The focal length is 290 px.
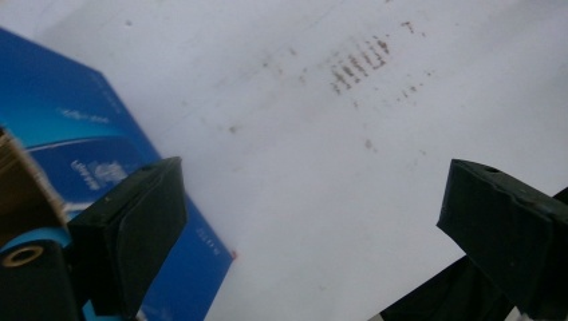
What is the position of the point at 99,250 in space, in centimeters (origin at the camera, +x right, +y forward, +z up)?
(-3.8, 5.9, -1.9)

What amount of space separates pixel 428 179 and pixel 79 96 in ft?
1.101

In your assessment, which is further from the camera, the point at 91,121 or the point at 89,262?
the point at 91,121

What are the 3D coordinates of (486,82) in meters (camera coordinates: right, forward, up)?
(0.215, 0.303, 0.082)

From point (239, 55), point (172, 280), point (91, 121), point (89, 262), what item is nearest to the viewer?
point (89, 262)

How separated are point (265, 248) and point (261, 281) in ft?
0.123

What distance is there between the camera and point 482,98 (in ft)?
0.998

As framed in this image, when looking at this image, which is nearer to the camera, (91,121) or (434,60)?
(91,121)

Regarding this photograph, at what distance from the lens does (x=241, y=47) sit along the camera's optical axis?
0.301 m

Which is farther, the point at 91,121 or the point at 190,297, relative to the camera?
the point at 91,121

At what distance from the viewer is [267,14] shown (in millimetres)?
299

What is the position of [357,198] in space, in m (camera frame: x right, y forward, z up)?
(0.079, 0.309, -0.041)

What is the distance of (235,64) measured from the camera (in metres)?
0.302

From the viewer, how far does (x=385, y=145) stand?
30.6cm

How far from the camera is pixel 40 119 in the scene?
175 mm

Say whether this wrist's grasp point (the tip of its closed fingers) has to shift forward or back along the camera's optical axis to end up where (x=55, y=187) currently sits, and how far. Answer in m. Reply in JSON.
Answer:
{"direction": "forward", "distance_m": 0.039}

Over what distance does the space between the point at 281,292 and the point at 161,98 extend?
244 mm

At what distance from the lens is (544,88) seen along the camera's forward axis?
304 millimetres

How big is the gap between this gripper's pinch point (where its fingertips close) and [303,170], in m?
0.195

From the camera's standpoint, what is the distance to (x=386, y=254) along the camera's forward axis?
31.3 cm

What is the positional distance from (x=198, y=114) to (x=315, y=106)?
0.122 meters

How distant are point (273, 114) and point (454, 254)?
24.8 centimetres

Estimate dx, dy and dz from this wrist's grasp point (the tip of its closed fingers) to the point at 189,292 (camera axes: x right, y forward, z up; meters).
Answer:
(-0.076, 0.091, -0.087)

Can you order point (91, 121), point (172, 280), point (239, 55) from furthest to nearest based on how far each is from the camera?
point (239, 55) → point (91, 121) → point (172, 280)

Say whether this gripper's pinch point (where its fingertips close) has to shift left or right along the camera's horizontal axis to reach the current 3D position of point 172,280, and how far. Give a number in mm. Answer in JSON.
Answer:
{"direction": "left", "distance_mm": 85}

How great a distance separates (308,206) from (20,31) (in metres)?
0.353

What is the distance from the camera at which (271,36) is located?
30.0 cm
